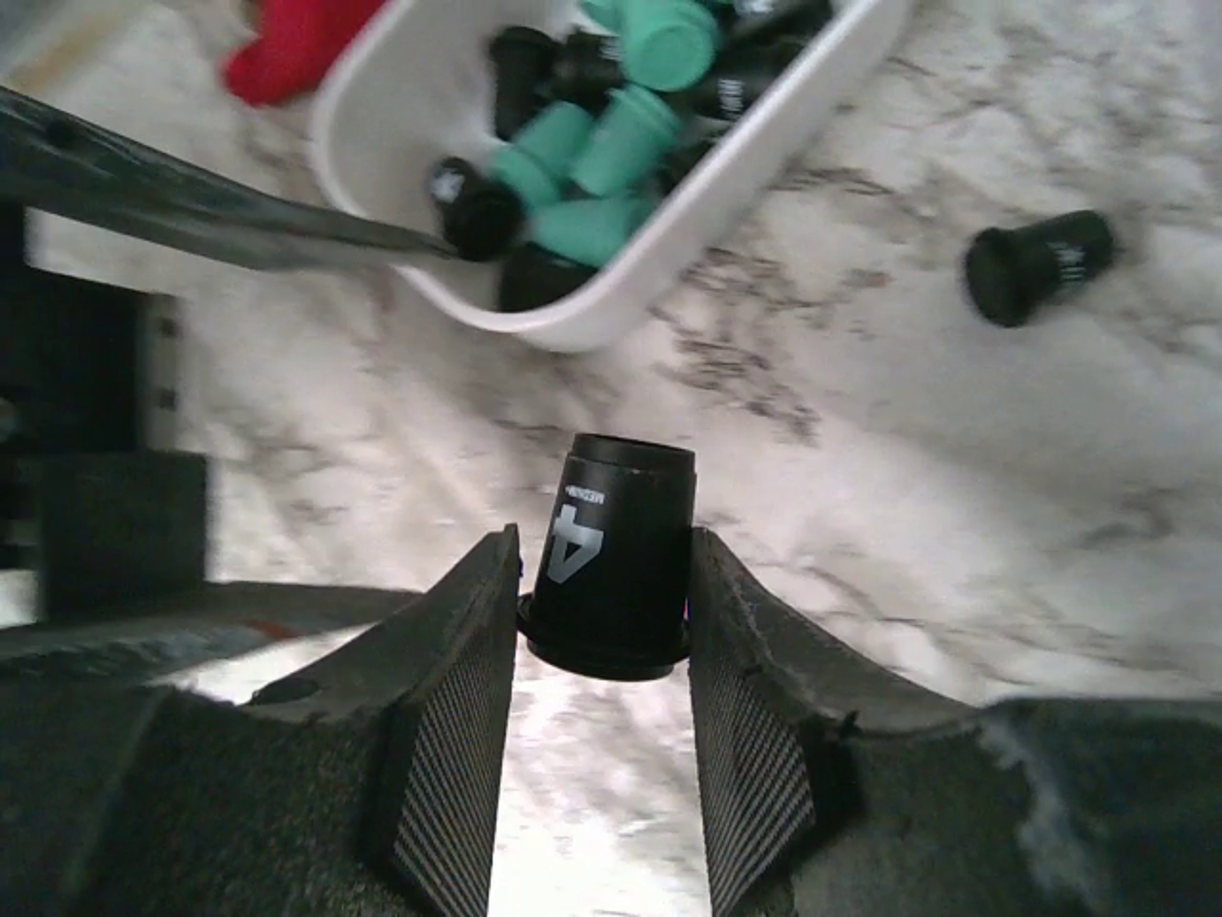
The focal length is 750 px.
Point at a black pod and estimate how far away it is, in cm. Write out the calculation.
Position in the image: (600, 616)
Edges: (597, 677), (631, 439)
Apparent size = √((631 − 597)² + (677 − 439)²) = 240 px
Actual size ≈ 4.3 cm
Depth = focal length × actual size / apparent size = 750 × 4.3 / 240 = 13.4 cm
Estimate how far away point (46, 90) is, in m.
0.456
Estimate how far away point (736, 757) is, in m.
0.089
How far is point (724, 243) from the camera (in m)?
0.314
